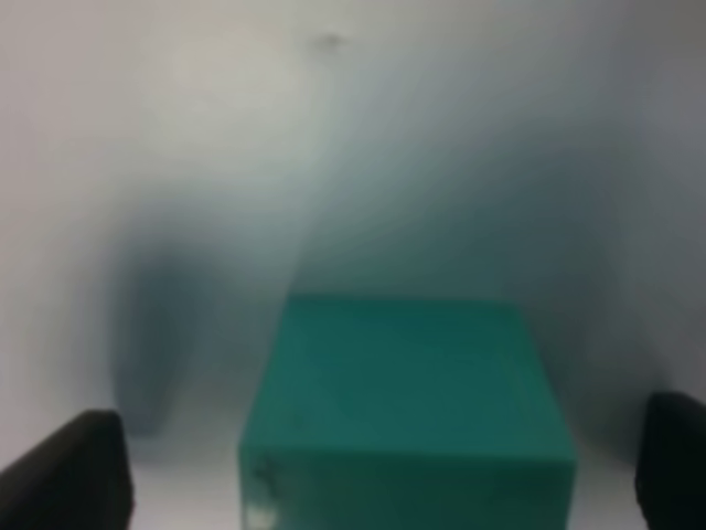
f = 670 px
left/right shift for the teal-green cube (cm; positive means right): 0.3
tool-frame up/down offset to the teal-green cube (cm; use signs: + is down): -2.5
